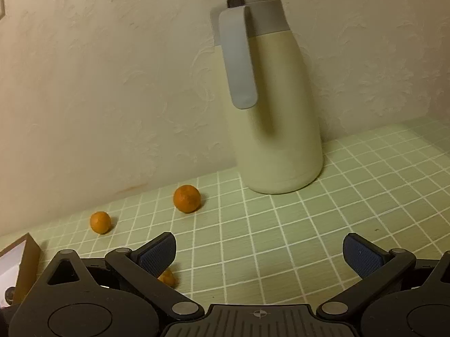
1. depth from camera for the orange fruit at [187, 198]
Roughly 14.2 inches from the viewpoint.
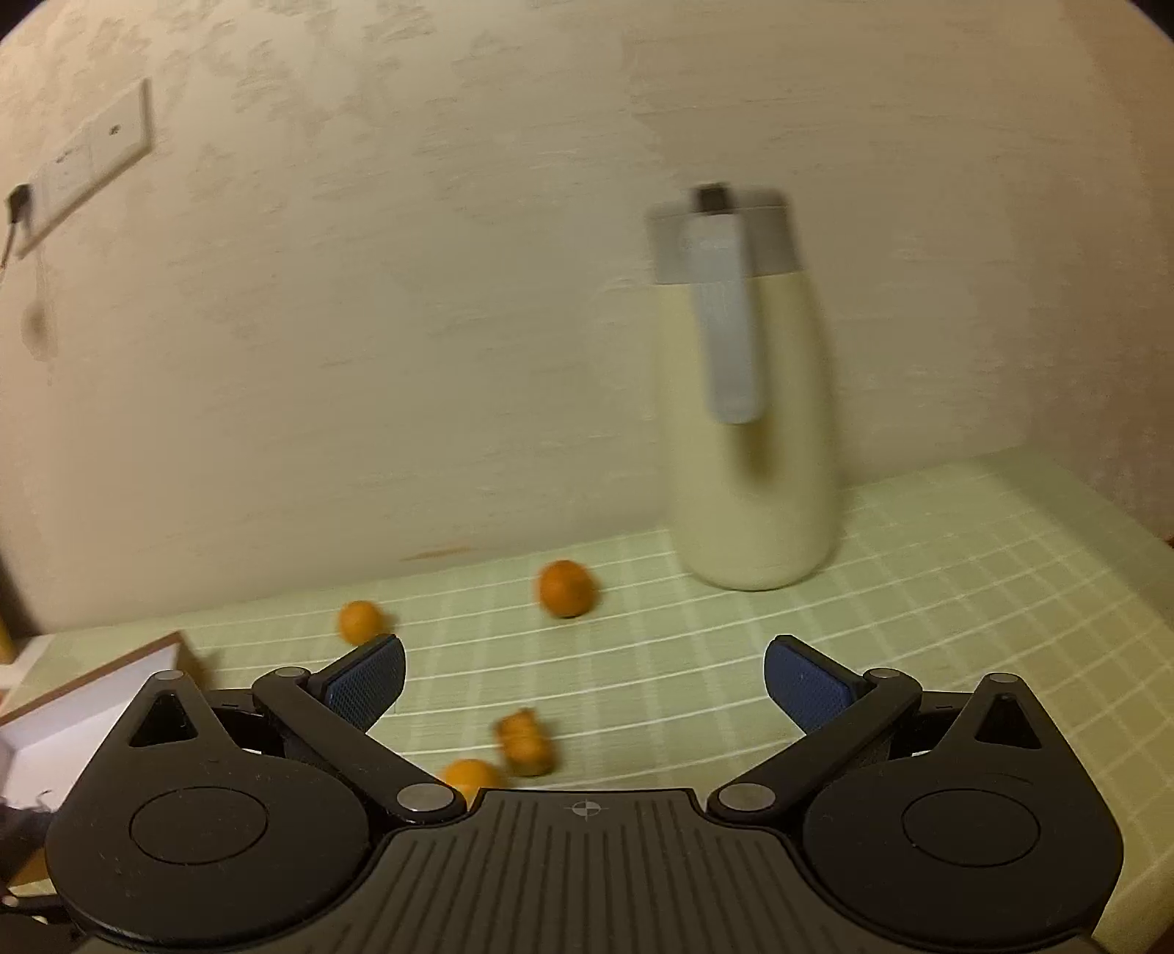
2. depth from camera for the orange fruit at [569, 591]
Roughly 15.3 inches from the viewpoint.
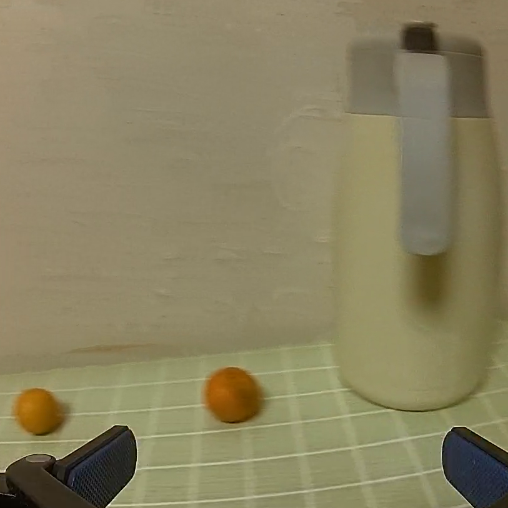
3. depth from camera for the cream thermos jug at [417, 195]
Roughly 9.0 inches from the viewpoint.
